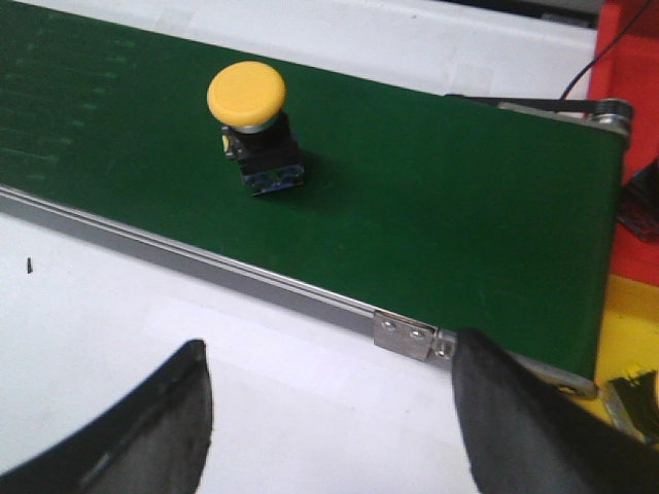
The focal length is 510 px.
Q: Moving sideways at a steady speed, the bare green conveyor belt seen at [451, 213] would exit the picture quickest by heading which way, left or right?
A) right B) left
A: A)
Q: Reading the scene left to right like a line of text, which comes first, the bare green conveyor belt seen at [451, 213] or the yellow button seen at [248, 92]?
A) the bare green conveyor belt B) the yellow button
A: B)
